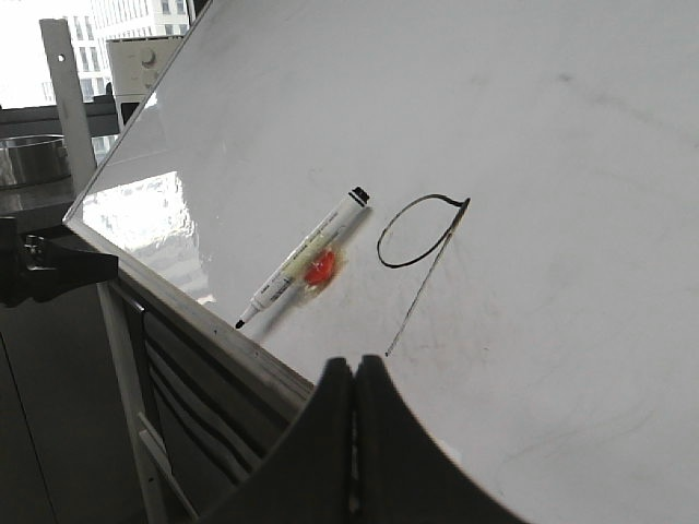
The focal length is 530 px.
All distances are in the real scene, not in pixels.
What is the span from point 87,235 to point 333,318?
546 mm

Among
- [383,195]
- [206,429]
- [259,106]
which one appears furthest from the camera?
[259,106]

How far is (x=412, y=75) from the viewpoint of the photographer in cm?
44.6

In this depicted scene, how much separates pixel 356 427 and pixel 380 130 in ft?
1.234

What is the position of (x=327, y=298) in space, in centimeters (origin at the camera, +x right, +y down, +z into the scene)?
(-1.9, 3.5, 38.9)

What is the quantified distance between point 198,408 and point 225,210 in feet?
0.666

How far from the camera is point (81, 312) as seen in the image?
3.542ft

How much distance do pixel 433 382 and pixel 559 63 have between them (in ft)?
0.720

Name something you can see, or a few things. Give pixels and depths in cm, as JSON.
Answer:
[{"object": "black clamp", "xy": [49, 273], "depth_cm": 42.9}, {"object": "stand post", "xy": [120, 360], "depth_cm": 101.2}]

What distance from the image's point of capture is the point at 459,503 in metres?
0.063

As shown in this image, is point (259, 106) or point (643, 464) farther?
point (259, 106)

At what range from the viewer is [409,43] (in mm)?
471

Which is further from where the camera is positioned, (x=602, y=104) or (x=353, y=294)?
(x=353, y=294)

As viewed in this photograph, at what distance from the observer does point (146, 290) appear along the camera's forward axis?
1.888 feet

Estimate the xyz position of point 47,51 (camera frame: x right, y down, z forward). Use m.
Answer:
(-0.459, -0.298, 0.808)

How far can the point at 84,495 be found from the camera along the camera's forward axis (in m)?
1.166

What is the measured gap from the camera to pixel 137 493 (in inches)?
48.18

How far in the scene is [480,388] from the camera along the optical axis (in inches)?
11.06
